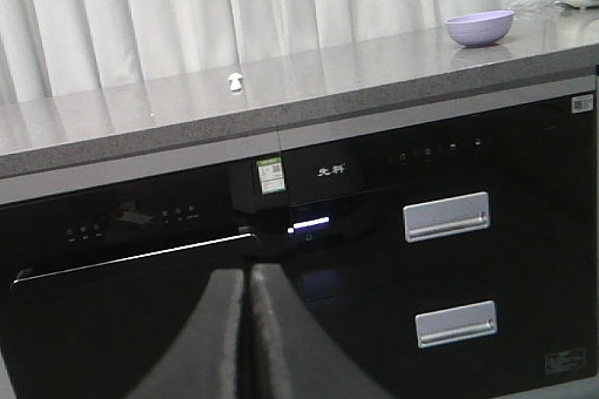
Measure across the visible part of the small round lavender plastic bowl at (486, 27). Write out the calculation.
Real span ≈ 12.8 cm
Edge pixels: (448, 34), (511, 24)
Apparent span = √((511 − 448)² + (34 − 24)²) = 64 px
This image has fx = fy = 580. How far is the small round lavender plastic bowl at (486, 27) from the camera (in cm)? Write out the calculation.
Distance from the camera = focal length × real span ÷ apparent span = 580 × 12.8 ÷ 64 = 116.0 cm
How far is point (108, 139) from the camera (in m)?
0.97
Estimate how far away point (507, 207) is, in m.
1.10
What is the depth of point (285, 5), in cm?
159.1
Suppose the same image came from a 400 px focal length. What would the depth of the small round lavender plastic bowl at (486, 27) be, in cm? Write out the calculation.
Distance from the camera = focal length × real span ÷ apparent span = 400 × 12.8 ÷ 64 = 80.0 cm
